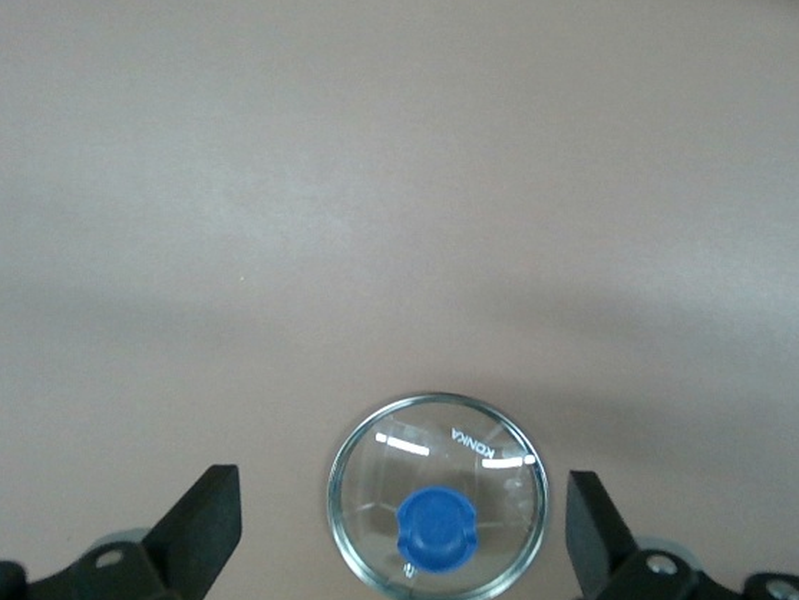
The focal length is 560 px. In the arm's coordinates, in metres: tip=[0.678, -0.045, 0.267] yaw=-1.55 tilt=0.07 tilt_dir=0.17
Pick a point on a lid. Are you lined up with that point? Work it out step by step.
Lid: pixel (492, 516)
Going straight down, the gripper lands at: (430, 365)
Gap right in the picture ≈ 0.046 m
Gap up in the picture ≈ -0.121 m
Picture right, in the arm's axes = (cos(yaw), sin(yaw)) = (cos(-1.55), sin(-1.55)) = (0.021, -1.000)
Picture up, in the arm's axes = (-sin(yaw), cos(yaw)) = (1.000, 0.021)
Move = gap right * picture right + gap up * picture up = 0.046 * (0.021, -1.000) + (-0.121) * (1.000, 0.021) = (-0.120, -0.049) m
Goal = tip + move = (0.678, -0.045) + (-0.120, -0.049) = (0.558, -0.094) m
Distance to move = sqrt((-0.120)^2 + (-0.049)^2) = 0.130 m
Lined up (within 0.02 m)? 0.130 >= 0.02, so no
